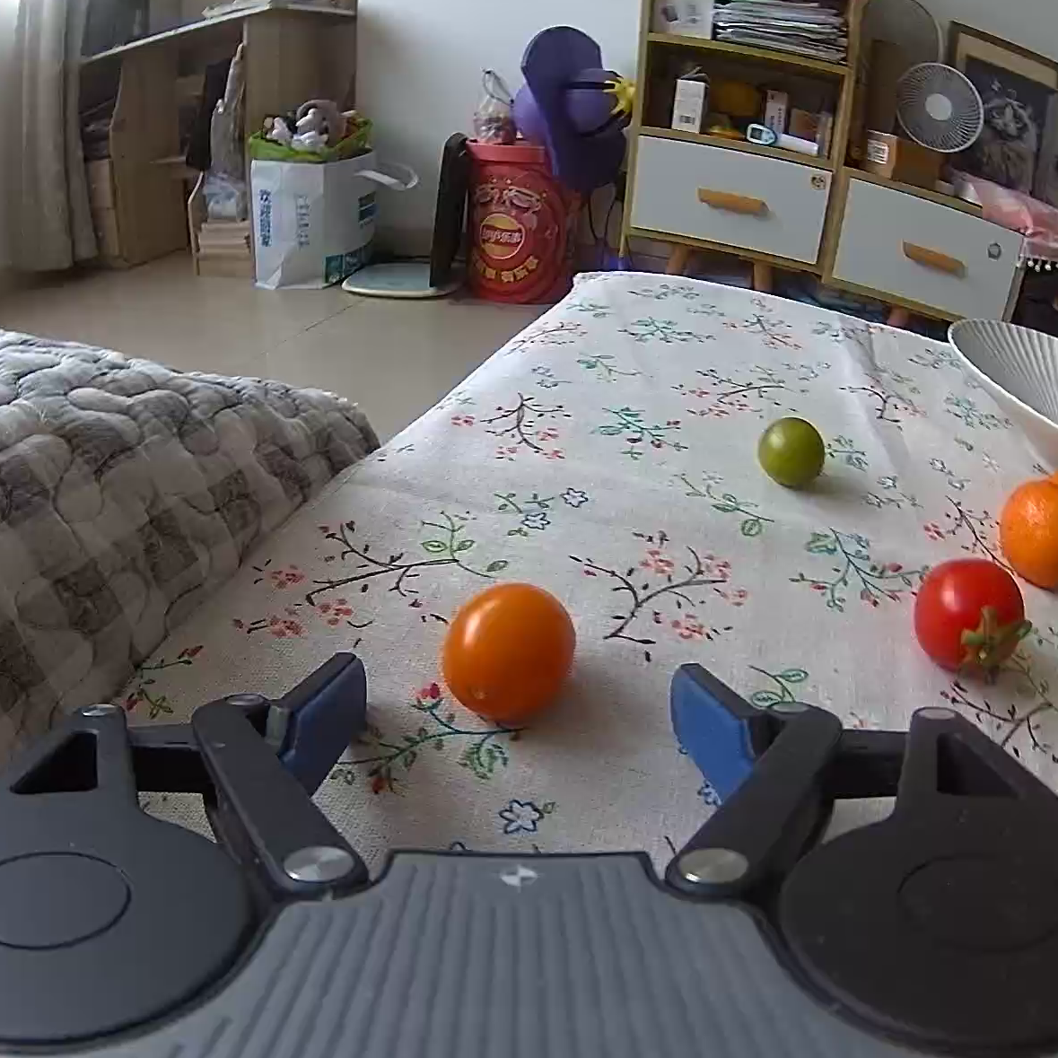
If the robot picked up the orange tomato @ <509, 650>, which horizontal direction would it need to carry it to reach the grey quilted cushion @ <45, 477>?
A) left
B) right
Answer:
A
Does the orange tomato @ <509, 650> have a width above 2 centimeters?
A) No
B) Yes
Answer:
B
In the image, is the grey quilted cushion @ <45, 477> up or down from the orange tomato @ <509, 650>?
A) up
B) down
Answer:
A
